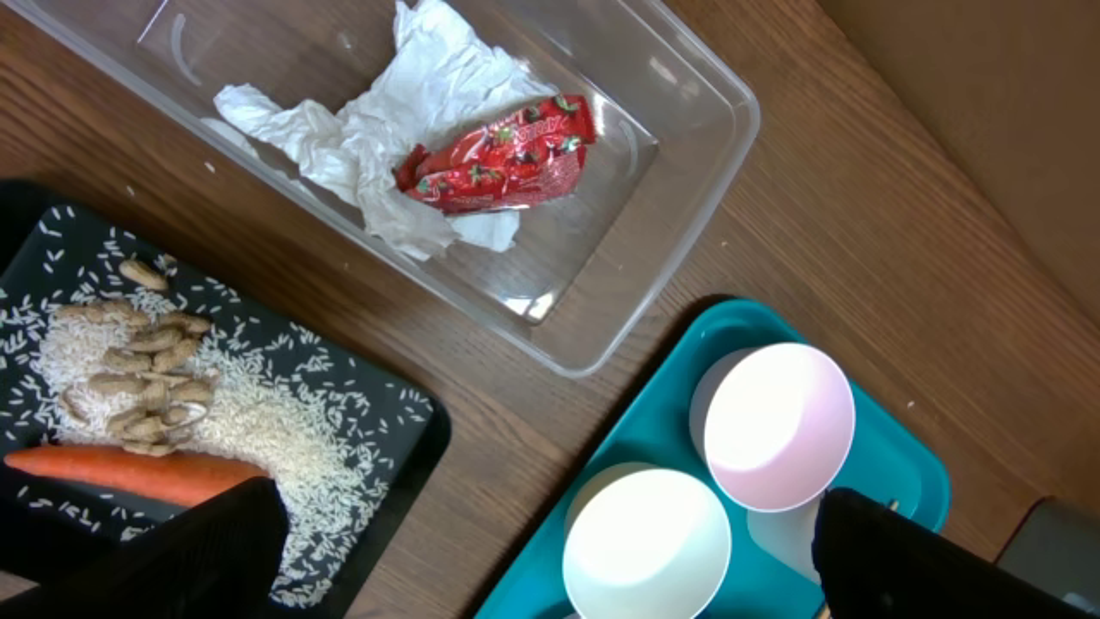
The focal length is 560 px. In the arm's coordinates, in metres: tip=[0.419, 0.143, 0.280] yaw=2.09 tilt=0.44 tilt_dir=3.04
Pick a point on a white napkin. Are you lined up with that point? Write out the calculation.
White napkin: pixel (452, 83)
Going straight down, the gripper lands at: (436, 320)
Gap right in the image ≈ 0.010 m
Gap up in the image ≈ 0.144 m
Image right, in the arm's axes = (cos(yaw), sin(yaw)) = (cos(2.09), sin(2.09)) = (-0.496, 0.868)
Image up, in the arm's axes = (-sin(yaw), cos(yaw)) = (-0.868, -0.496)
Move = gap right · image right + gap up · image up = 0.010 · (-0.496, 0.868) + 0.144 · (-0.868, -0.496) = (-0.130, -0.063) m
New position = tip + move = (0.419, 0.143) + (-0.130, -0.063) = (0.289, 0.080) m
Length of the move = √((-0.130)² + (-0.063)²) = 0.144 m
Lined up (within 0.02 m)? 0.144 ≥ 0.02, so no
